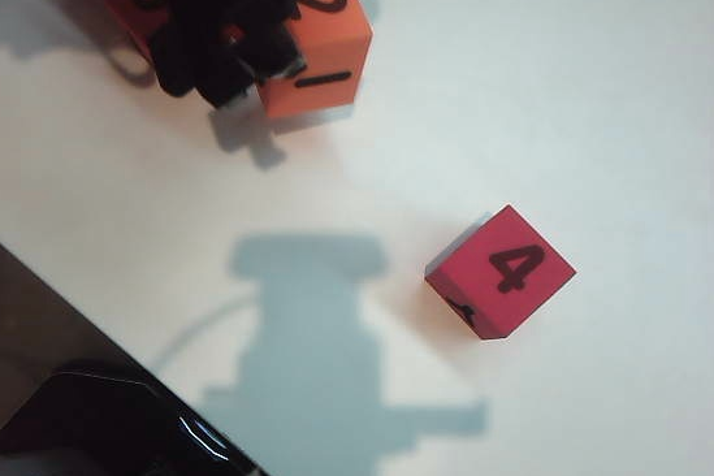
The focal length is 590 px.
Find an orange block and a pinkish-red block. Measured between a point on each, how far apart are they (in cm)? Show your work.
Orange block: pixel (333, 33), depth ~ 28.4 cm
Pinkish-red block: pixel (503, 271), depth ~ 30.7 cm
Gap across the image ~ 14.4 cm
Depth gap = 30.7 - 28.4 = 2.3 cm
Straight-line distance = sqrt(gap across the image**2 + depth gap**2) = sqrt(14.4**2 + 2.3**2) = 14.6 cm
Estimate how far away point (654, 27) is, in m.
0.373
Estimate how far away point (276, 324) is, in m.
0.356
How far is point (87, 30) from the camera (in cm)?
38.0
